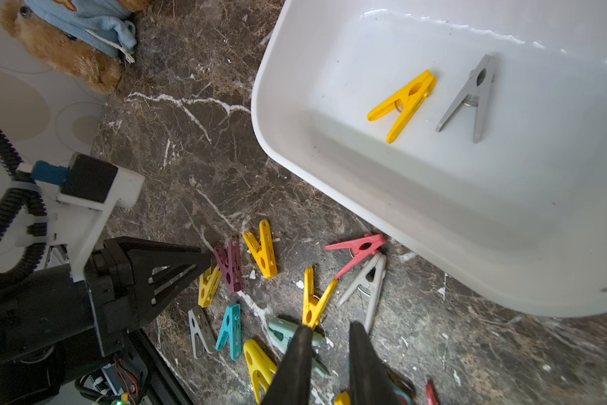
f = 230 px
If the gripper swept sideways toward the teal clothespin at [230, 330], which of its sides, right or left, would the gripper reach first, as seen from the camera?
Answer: right
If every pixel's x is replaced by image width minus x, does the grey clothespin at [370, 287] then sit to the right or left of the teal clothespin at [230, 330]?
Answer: left
